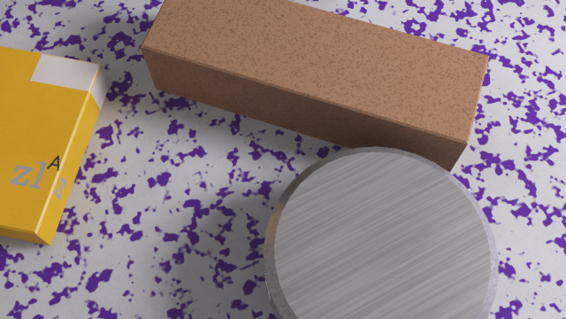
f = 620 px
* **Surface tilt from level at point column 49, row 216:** 90°
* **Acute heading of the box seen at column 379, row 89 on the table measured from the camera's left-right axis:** 19°
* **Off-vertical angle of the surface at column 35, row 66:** 90°
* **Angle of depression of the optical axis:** 66°
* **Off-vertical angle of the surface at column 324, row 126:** 0°
